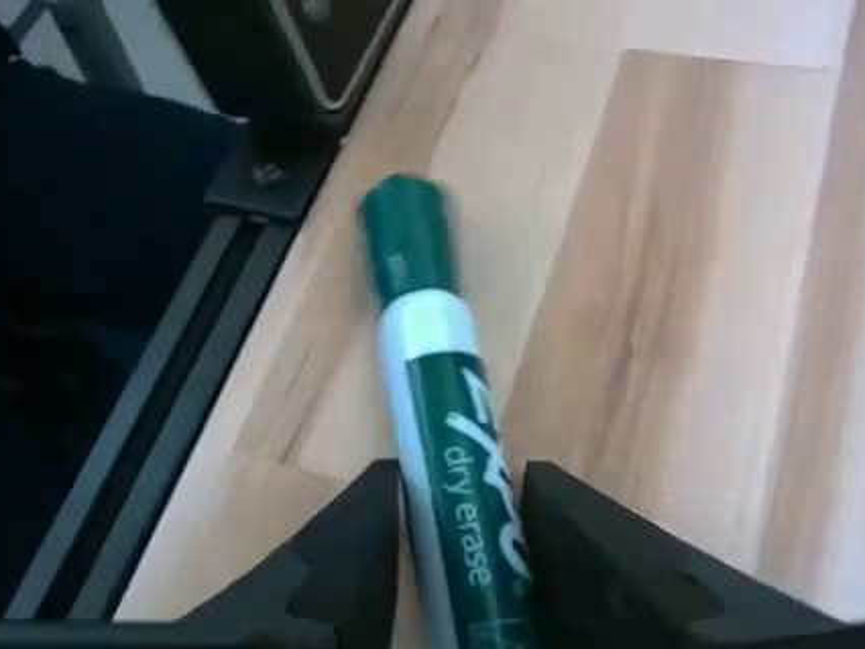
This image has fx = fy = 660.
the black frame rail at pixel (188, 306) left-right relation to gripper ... Left
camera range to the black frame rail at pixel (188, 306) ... 124 mm
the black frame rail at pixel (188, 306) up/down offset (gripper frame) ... 23 mm up
